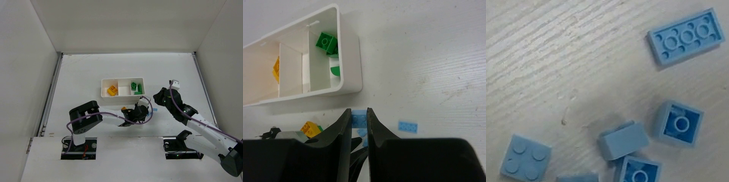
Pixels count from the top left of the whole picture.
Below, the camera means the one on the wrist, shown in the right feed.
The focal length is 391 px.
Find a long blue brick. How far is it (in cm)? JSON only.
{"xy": [685, 37], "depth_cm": 17.0}
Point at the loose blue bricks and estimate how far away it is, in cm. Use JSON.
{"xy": [636, 176], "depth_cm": 16.0}
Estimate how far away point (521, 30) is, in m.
0.160
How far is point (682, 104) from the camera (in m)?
0.160
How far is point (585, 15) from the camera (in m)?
0.165
